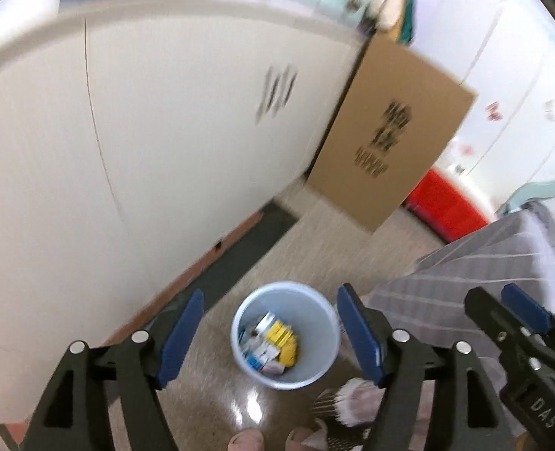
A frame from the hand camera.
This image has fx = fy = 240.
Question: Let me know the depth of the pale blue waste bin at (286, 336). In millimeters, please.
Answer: about 606 millimeters

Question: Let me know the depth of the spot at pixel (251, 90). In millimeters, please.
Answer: about 410 millimeters

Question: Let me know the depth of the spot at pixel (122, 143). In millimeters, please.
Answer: about 254 millimeters

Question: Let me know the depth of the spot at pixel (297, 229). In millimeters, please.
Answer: about 1003 millimeters

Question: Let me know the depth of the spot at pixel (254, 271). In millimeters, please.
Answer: about 831 millimeters

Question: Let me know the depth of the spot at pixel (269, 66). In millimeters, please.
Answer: about 395 millimeters

